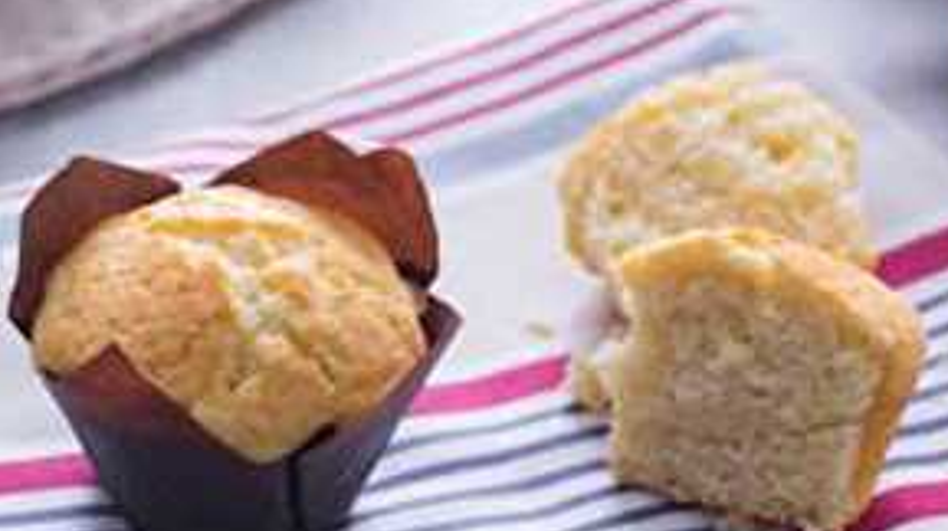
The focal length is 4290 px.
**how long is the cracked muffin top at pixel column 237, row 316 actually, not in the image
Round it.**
0.07 m.

